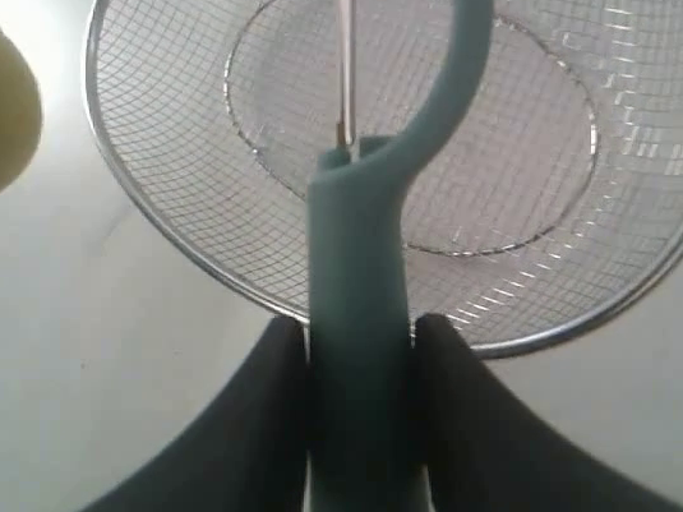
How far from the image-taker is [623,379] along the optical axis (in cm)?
25.8

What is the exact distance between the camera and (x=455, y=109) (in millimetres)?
107

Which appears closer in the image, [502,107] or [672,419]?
[672,419]

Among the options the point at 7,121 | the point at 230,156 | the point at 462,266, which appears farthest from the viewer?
the point at 230,156

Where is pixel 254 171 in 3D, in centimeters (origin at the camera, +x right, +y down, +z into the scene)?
(-4.8, -4.7, 34.6)

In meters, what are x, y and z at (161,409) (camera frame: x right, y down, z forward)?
(-0.097, 0.082, 0.351)

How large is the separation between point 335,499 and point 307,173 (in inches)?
9.60

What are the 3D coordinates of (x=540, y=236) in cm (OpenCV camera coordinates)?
(8.8, -0.9, 27.8)

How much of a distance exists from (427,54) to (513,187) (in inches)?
3.27

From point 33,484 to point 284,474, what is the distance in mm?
350

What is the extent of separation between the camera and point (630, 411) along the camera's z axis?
0.839 feet

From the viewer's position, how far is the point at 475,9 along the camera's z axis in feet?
0.350

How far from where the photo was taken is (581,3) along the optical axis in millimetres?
283

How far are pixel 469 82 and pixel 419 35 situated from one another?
0.225 m

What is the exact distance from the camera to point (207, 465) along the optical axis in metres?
0.072

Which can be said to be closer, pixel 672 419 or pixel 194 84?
pixel 672 419

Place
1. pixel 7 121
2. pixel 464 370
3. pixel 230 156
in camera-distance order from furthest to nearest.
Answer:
pixel 230 156
pixel 7 121
pixel 464 370

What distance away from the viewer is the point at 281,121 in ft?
1.126

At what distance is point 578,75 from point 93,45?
10.03 inches

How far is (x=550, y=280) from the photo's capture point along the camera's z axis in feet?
0.899

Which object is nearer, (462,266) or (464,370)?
(464,370)

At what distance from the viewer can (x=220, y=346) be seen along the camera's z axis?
33.9 centimetres

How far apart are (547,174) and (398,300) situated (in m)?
0.197
